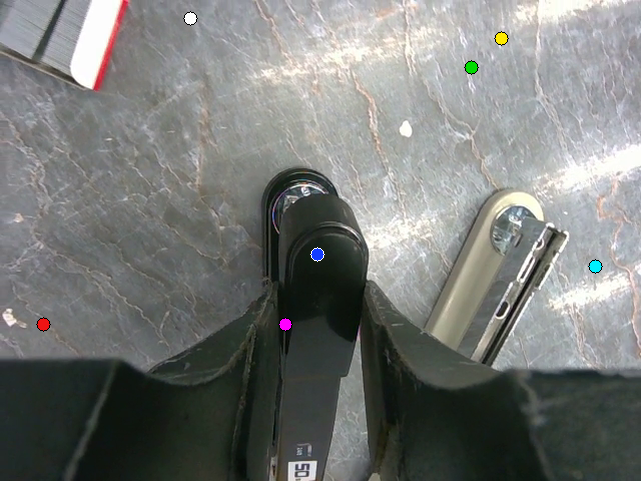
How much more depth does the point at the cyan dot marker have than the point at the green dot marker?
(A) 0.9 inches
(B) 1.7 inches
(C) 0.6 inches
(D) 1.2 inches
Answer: (B) 1.7 inches
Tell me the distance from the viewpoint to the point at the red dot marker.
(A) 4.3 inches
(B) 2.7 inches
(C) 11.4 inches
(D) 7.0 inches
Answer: (D) 7.0 inches
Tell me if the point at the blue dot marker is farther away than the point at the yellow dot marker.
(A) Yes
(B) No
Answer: (B) No
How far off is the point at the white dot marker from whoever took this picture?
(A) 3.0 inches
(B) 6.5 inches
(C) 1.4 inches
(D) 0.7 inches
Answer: (B) 6.5 inches
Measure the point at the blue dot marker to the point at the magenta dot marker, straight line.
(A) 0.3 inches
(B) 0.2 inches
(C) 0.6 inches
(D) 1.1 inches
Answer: (D) 1.1 inches
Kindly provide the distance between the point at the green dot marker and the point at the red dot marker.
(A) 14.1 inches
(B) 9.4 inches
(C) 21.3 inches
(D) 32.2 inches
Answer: (B) 9.4 inches
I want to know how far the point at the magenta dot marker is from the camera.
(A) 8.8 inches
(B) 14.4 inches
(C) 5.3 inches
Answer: (C) 5.3 inches
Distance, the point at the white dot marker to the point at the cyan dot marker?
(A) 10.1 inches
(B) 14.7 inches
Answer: (A) 10.1 inches
